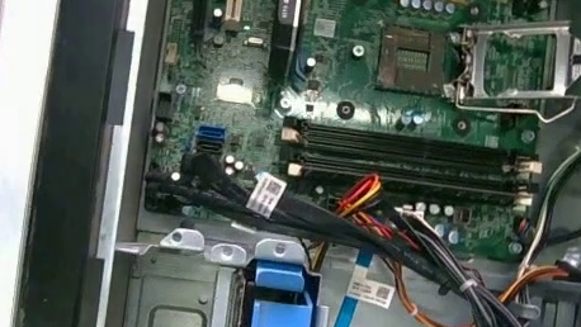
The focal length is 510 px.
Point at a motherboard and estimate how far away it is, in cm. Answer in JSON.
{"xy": [321, 56], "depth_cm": 31.9}
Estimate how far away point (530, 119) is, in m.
0.32
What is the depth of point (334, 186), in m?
0.32
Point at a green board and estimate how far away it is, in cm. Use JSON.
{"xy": [217, 83], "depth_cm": 31.8}
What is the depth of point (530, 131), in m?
0.32
